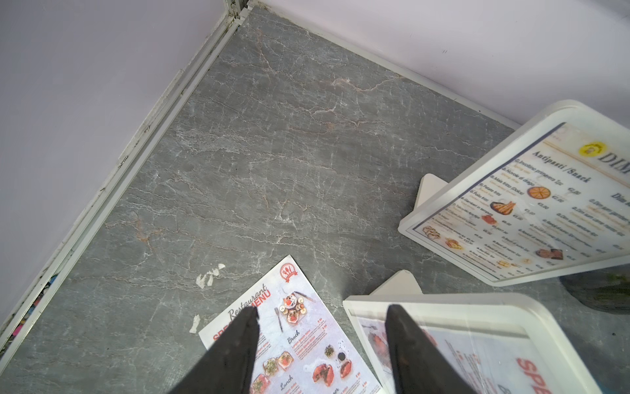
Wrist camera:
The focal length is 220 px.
does the gripper need to shift right to line up with the Special Menu holder near column 530, row 218
True or false? -> True
